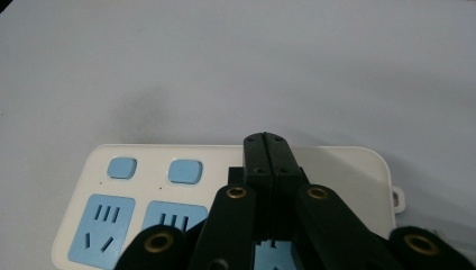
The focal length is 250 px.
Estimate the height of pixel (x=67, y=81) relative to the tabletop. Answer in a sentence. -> Measured up from the tabletop, pixel (x=67, y=81) is at 0.0 inches.
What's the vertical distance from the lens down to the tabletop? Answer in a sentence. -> The camera is 5.2 inches above the tabletop.
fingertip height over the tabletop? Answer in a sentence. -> The fingertips are 1.2 inches off the tabletop.
